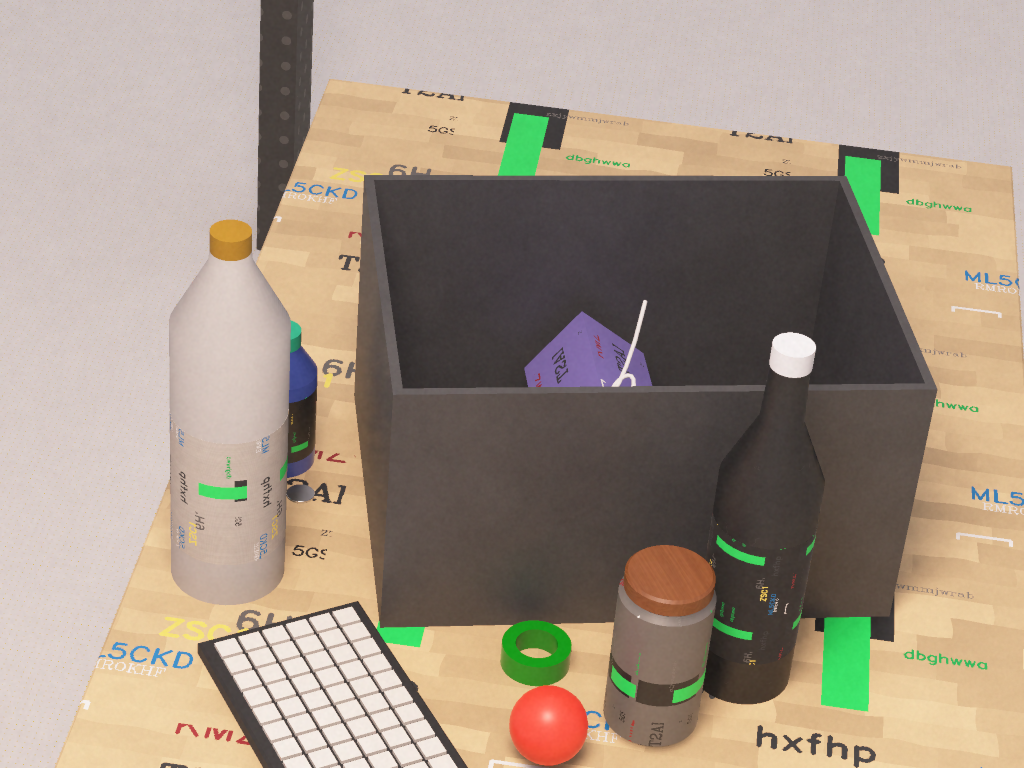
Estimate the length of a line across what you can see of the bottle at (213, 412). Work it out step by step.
Real size ≈ 8.6 cm
Edges: (170, 412), (288, 412)
Apparent size = 288 - 170 = 118 px
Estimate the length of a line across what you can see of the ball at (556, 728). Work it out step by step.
Real size ≈ 5.5 cm
Edges: (513, 707), (583, 742)
Apparent size = √((583 - 513)² + (742 - 707)²) = 78 px
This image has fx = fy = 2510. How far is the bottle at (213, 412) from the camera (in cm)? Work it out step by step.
Distance from the camera = focal length × real size / apparent size = 2510 × 8.6 / 118 = 182.9 cm
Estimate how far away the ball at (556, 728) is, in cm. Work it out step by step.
Distance from the camera = focal length × real size / apparent size = 2510 × 5.5 / 78 = 177.0 cm
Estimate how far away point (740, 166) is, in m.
2.515
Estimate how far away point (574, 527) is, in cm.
187.7
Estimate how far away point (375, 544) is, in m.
1.948
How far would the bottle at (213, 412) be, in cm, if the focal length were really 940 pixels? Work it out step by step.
Distance from the camera = focal length × real size / apparent size = 940 × 8.6 / 118 = 68.5 cm
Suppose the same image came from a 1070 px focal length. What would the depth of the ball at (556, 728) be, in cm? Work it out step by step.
Distance from the camera = focal length × real size / apparent size = 1070 × 5.5 / 78 = 75.4 cm
